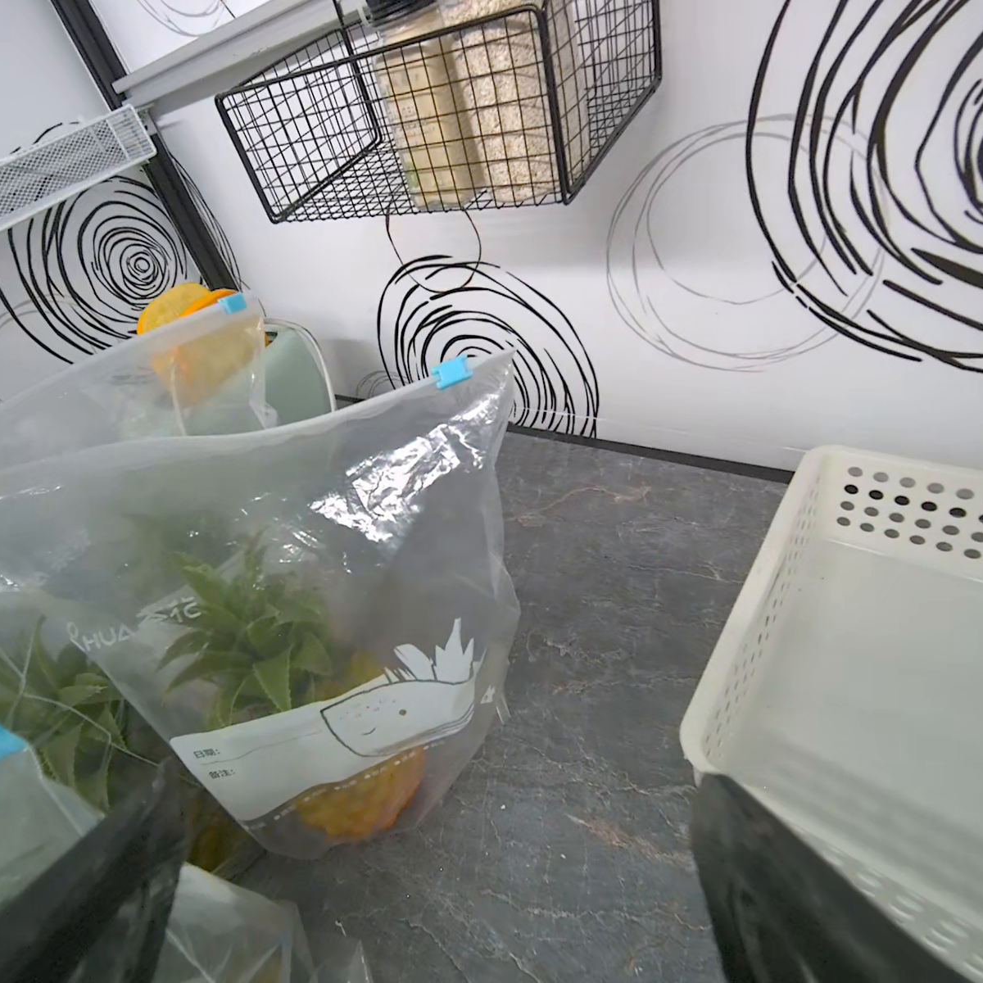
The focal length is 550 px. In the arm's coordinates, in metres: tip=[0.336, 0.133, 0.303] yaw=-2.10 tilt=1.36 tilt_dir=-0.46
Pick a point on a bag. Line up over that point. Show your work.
Bag: at (278, 575)
Spot straight below the gripper: below the image
Offset right in the image: about -0.099 m
Offset up in the image: about 0.129 m
Image right, in the arm's axes = (cos(yaw), sin(yaw)) = (cos(-2.10), sin(-2.10)) = (-0.505, -0.863)
Image up, in the arm's axes = (-sin(yaw), cos(yaw)) = (0.863, -0.505)
Move = offset right * image right + offset up * image up = -0.099 * (-0.505, -0.863) + 0.129 * (0.863, -0.505) = (0.161, 0.020) m
Target = tip + move = (0.336, 0.133) + (0.161, 0.020) = (0.497, 0.153) m
Length of the move = sqrt(0.161^2 + 0.020^2) = 0.162 m
Lined up before the move (within 0.02 m)? 0.162 >= 0.02, so no
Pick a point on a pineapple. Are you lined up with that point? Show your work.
Pineapple: at (255, 640)
Spot straight below the gripper: below the image
Offset right in the image: about -0.122 m
Offset up in the image: about 0.119 m
Image right, in the arm's axes = (cos(yaw), sin(yaw)) = (cos(-2.10), sin(-2.10)) = (-0.505, -0.863)
Image up, in the arm's axes = (-sin(yaw), cos(yaw)) = (0.863, -0.505)
Move = offset right * image right + offset up * image up = -0.122 * (-0.505, -0.863) + 0.119 * (0.863, -0.505) = (0.164, 0.045) m
Target = tip + move = (0.336, 0.133) + (0.164, 0.045) = (0.500, 0.178) m
Length of the move = sqrt(0.164^2 + 0.045^2) = 0.170 m
Lined up (within 0.02 m)? 0.170 >= 0.02, so no
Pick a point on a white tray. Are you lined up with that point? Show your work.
White tray: at (971, 687)
Spot straight below the gripper: below the image
Offset right in the image: about 0.250 m
Offset up in the image: about 0.151 m
Image right, in the arm's axes = (cos(yaw), sin(yaw)) = (cos(-2.10), sin(-2.10)) = (-0.505, -0.863)
Image up, in the arm's axes = (-sin(yaw), cos(yaw)) = (0.863, -0.505)
Move = offset right * image right + offset up * image up = 0.250 * (-0.505, -0.863) + 0.151 * (0.863, -0.505) = (0.004, -0.292) m
Target = tip + move = (0.336, 0.133) + (0.004, -0.292) = (0.340, -0.159) m
Length of the move = sqrt(0.004^2 + (-0.292)^2) = 0.292 m
Lined up (within 0.02 m)? 0.292 >= 0.02, so no
